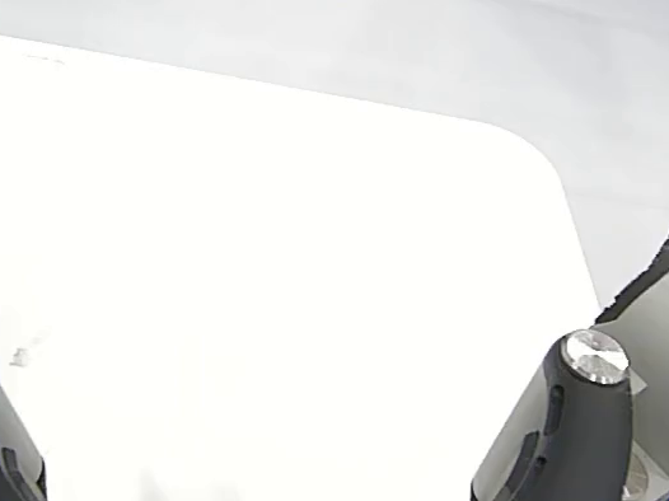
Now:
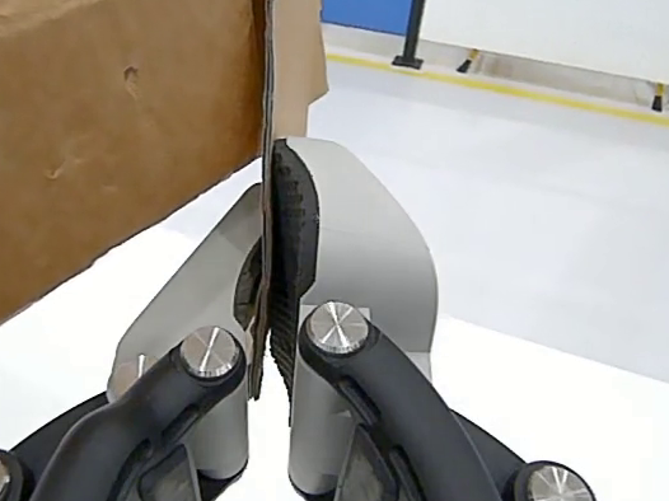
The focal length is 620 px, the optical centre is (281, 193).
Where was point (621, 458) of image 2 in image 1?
[301, 158]
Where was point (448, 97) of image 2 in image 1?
out of view
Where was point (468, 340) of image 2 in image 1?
[164, 77]
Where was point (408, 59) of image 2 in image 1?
out of view
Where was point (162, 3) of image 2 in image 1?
out of view
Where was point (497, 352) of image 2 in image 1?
[193, 85]
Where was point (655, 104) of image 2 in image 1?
out of view
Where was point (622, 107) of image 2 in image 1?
out of view
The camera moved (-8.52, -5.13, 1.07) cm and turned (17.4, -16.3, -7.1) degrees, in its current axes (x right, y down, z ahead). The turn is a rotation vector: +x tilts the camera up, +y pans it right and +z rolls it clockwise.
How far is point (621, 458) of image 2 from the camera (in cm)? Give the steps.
In image 1: (301, 158)
Lens distortion: too large to triangulate
Depth by eye ≈ 35.3 cm
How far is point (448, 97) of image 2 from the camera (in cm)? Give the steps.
In image 1: out of view, so can't triangulate
Depth by eye ≈ 255.3 cm
